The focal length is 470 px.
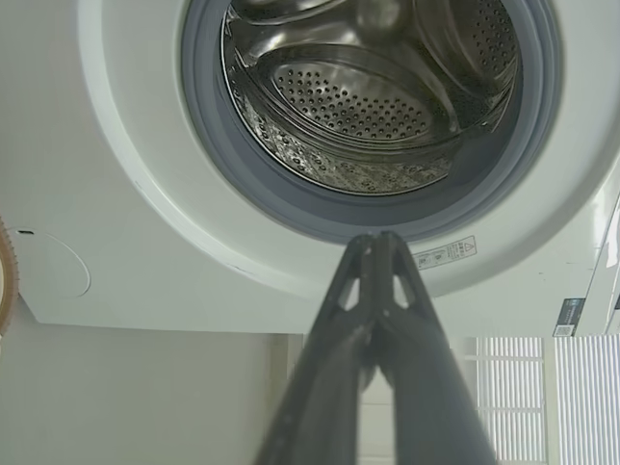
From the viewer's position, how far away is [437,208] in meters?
0.495

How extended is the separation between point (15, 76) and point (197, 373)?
0.899 m

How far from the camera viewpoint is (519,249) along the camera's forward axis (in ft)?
1.601

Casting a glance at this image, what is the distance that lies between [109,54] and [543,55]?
1.266 feet

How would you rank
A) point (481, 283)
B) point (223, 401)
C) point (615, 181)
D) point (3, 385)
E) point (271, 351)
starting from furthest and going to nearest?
point (271, 351)
point (223, 401)
point (3, 385)
point (481, 283)
point (615, 181)

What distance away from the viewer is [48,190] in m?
0.541

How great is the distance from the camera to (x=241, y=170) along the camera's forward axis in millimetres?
505

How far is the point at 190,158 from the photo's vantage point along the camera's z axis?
19.82 inches

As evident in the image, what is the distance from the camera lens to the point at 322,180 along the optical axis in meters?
0.557

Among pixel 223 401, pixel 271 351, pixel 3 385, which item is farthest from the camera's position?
pixel 271 351

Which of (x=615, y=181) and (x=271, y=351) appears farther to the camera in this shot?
(x=271, y=351)

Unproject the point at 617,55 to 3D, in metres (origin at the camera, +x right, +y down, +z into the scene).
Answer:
(0.258, -0.150, 0.358)

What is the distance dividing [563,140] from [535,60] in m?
0.086

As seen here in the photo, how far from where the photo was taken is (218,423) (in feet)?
4.383

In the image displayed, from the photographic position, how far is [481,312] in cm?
53.5

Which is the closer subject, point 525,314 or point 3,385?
point 525,314

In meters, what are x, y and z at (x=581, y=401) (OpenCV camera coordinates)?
(1.141, 0.723, 1.853)

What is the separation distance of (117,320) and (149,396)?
43.4cm

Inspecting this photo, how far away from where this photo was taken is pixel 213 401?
1.310 m

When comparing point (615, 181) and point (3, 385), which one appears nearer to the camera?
point (615, 181)

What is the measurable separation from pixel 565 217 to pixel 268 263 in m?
0.335

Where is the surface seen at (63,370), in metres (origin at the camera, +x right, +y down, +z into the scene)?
(-0.375, 0.211, 0.787)

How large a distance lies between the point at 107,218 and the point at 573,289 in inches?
20.57
